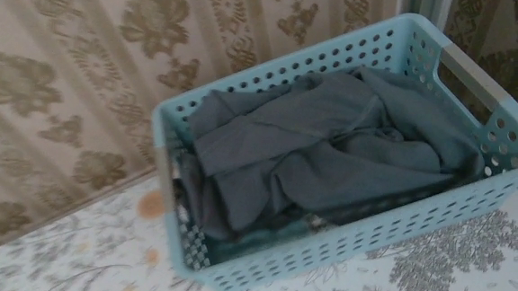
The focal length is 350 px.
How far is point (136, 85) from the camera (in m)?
0.371
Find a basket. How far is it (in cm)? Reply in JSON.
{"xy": [405, 44], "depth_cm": 36.2}
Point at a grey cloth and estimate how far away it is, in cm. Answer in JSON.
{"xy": [321, 144], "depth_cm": 31.2}
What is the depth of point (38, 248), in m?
0.425
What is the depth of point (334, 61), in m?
0.368
